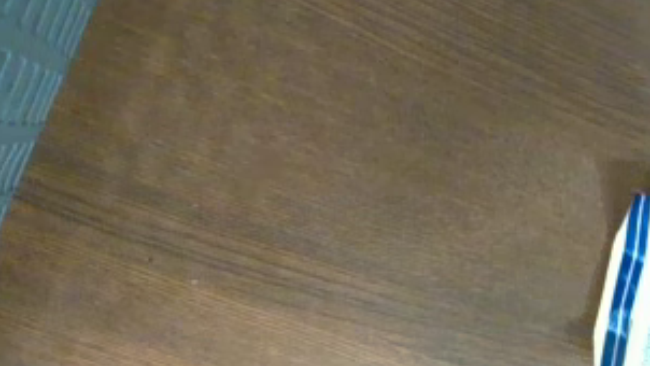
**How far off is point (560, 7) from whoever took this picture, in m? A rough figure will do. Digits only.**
0.44

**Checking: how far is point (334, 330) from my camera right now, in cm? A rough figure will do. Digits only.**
43

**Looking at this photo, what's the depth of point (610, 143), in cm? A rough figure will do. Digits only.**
45

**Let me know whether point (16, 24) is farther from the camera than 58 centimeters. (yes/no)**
no

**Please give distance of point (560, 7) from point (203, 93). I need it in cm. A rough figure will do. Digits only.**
23

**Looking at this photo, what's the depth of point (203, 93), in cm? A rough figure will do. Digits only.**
42

